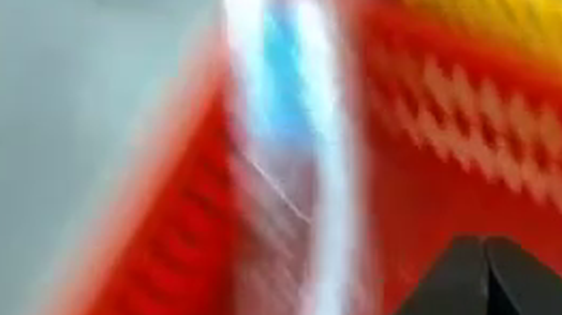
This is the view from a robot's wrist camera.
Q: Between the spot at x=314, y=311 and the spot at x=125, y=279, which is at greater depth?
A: the spot at x=314, y=311
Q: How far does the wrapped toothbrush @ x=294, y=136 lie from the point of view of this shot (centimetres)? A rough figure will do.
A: 17 centimetres
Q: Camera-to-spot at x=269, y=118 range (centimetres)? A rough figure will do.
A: 16 centimetres
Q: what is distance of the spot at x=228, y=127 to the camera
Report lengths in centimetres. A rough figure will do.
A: 16 centimetres
